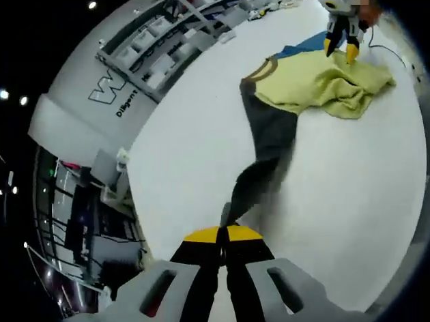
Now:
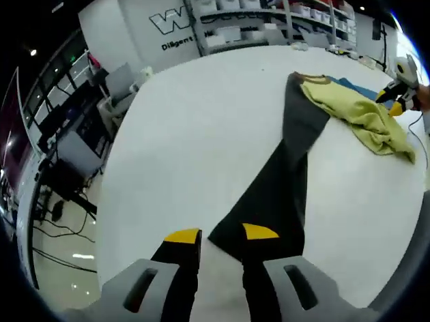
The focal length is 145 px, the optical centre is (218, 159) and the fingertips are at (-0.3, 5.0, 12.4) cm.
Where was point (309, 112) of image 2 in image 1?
[277, 124]
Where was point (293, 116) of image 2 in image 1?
[264, 143]
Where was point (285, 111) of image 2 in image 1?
[254, 138]
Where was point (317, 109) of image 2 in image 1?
[282, 113]
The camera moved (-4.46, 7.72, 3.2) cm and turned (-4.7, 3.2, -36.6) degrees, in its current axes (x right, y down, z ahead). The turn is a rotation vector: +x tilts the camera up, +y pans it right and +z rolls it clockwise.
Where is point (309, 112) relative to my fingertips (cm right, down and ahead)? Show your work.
Match in image 1: (277, 124)
Lens distortion: too large to triangulate
Depth ≈ 21.8 cm
Right of the camera ≈ 16.7 cm
Down from the camera ≈ -8.6 cm
Offset = (right, down, depth) - fingertips = (16.7, -8.6, 21.8) - (-0.3, 5.0, 12.4) = (17.0, -13.6, 9.4) cm
If I closed now, would that point be between the fingertips? no
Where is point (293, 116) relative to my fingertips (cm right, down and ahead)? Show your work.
Match in image 1: (264, 143)
Lens distortion: too large to triangulate
Depth ≈ 22.0 cm
Right of the camera ≈ 13.0 cm
Down from the camera ≈ -7.6 cm
Offset = (right, down, depth) - fingertips = (13.0, -7.6, 22.0) - (-0.3, 5.0, 12.4) = (13.3, -12.6, 9.6) cm
If I closed now, would that point be between the fingertips? no
